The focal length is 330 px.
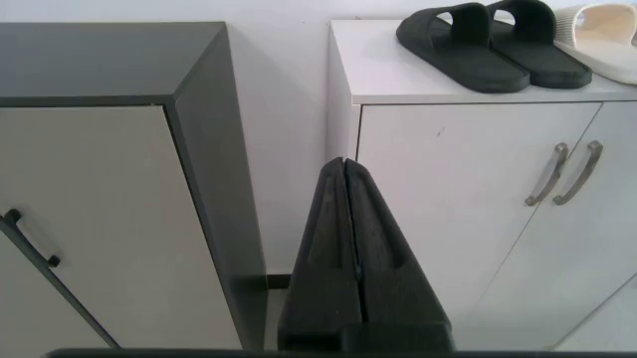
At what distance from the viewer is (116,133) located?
0.878 feet

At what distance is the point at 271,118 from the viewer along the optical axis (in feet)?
1.75

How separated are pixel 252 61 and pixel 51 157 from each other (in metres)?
0.28

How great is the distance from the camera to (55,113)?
253 millimetres

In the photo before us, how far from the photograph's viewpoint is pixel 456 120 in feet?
0.93

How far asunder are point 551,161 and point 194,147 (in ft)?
1.16

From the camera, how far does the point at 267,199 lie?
0.68 m

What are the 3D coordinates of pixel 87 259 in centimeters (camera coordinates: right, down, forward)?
(-27.7, 9.1, 38.5)

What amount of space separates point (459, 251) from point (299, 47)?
13.99 inches

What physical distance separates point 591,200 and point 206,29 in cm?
49.2

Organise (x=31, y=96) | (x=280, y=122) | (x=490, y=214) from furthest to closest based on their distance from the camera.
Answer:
(x=280, y=122)
(x=490, y=214)
(x=31, y=96)

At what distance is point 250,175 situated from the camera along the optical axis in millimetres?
623

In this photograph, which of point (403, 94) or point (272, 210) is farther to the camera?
point (272, 210)

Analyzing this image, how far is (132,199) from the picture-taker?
0.32 metres

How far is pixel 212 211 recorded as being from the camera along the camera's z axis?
1.179ft

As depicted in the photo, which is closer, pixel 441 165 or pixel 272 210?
pixel 441 165

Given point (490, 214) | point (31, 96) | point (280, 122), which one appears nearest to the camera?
point (31, 96)

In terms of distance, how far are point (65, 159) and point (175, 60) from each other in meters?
0.13

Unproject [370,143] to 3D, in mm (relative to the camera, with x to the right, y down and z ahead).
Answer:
(47, -36, 294)

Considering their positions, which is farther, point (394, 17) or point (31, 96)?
point (394, 17)

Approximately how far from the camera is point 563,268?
0.49 m

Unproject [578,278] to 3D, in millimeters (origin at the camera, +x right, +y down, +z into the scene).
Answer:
(421, 155, 521)

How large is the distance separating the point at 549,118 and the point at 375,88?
6.36 inches
